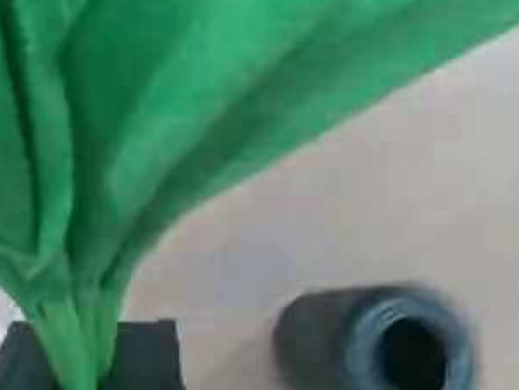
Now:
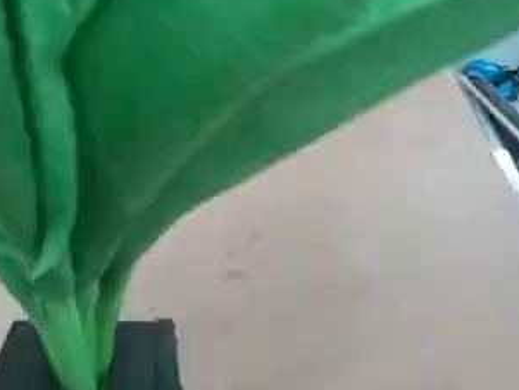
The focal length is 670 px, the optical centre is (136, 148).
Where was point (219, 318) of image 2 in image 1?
[323, 163]
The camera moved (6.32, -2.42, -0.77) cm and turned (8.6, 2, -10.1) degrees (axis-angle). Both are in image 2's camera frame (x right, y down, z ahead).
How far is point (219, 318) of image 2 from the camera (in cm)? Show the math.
In image 1: (323, 163)
Lens distortion: small
Corrected for the turn = (323, 163) rotated by (-8.6, -2, 10.1) degrees = (287, 295)
Shift in x = 287 - 219 = 68 px
Pixels from centre = 287 - 136 = 151 px
Depth = (focal length * move right - pixels from centre * move ahead) / shift = (670 * 6.32 - 151 * (-0.77)) / 68 = (4234.4 - (-116.27)) / 68 = 4350.67 / 68 = 64.0 cm
